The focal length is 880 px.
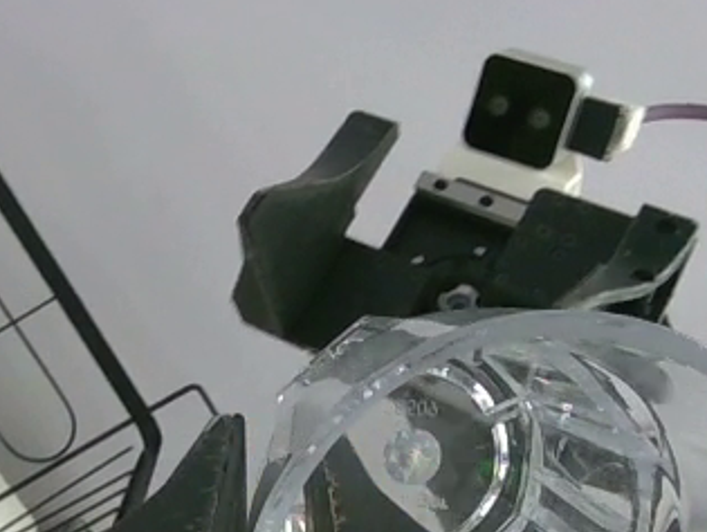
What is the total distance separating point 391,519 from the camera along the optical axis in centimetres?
9.6

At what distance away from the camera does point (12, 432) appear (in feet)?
2.15

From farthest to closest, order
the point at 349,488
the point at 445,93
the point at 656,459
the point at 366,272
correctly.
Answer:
the point at 445,93, the point at 366,272, the point at 656,459, the point at 349,488

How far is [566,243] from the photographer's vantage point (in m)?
0.34

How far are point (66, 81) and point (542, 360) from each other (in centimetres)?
59.2

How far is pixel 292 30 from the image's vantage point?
67.7 centimetres

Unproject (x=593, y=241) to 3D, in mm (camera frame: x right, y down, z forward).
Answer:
(88, -8, 334)

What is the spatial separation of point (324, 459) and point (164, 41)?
60.2cm

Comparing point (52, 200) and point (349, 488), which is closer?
point (349, 488)

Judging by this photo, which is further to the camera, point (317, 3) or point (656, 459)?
point (317, 3)

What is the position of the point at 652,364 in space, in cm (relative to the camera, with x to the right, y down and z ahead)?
(4.5, 1.5, 13.8)

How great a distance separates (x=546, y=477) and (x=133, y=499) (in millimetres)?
378

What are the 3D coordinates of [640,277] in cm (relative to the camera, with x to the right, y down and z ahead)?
(9.5, 0.4, 30.3)

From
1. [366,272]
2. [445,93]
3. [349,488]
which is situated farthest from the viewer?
[445,93]

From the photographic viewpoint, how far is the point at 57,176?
678 mm

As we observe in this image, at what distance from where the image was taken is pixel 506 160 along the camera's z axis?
14.71 inches

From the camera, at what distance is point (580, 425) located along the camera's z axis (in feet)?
0.52

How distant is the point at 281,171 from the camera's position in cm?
69.7

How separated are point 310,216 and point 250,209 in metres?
0.04

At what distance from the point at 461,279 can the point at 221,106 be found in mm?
387

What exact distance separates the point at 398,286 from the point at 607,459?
0.18 metres

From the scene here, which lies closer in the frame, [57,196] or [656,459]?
[656,459]

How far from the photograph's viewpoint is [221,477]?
109 millimetres
